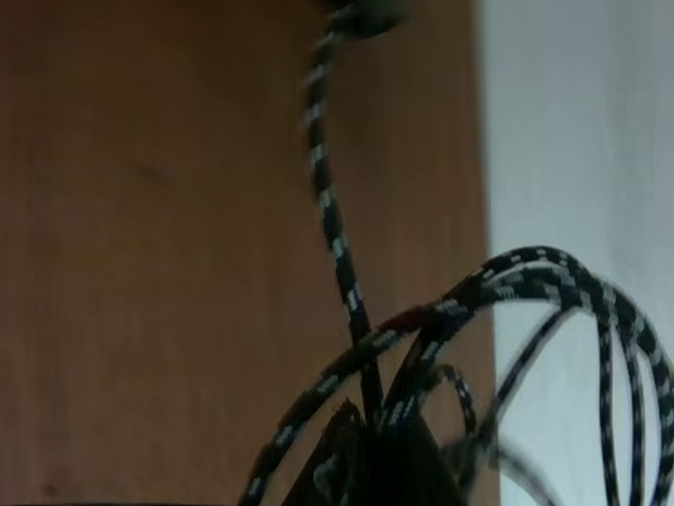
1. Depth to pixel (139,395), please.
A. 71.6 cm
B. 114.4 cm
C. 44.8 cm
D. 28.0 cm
D
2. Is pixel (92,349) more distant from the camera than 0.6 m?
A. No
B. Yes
A
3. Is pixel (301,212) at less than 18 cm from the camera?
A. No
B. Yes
A
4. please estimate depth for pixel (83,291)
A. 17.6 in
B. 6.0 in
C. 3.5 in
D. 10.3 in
D
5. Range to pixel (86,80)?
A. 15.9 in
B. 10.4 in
B
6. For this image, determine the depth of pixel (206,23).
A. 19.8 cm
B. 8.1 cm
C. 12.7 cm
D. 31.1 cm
D
